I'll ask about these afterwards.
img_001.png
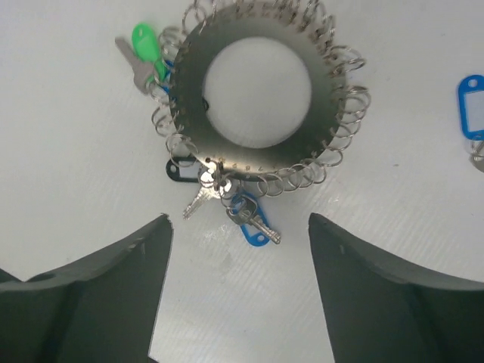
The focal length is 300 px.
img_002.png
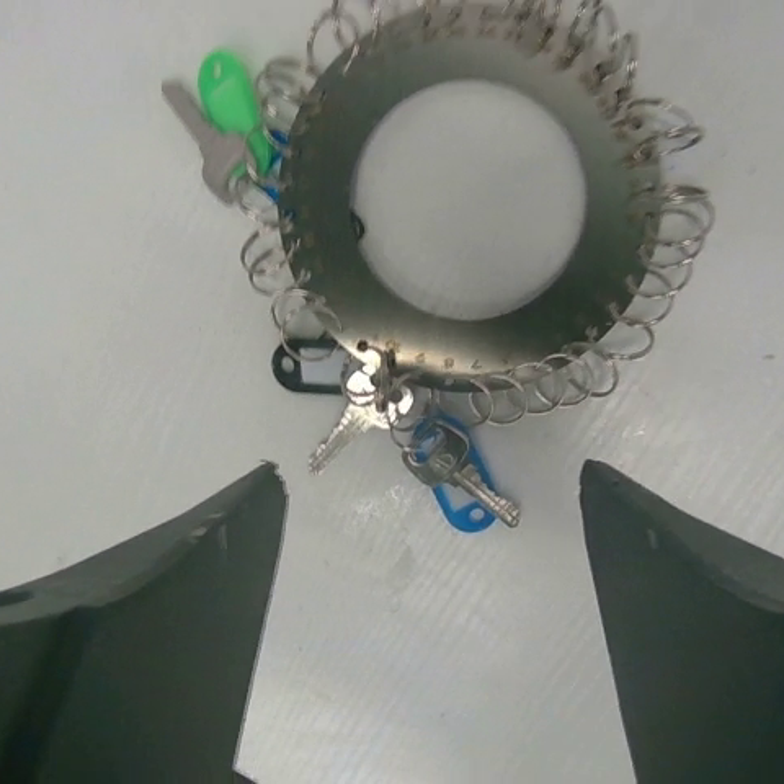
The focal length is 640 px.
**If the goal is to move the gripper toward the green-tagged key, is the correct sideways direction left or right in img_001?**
left

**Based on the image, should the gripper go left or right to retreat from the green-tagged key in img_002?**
right

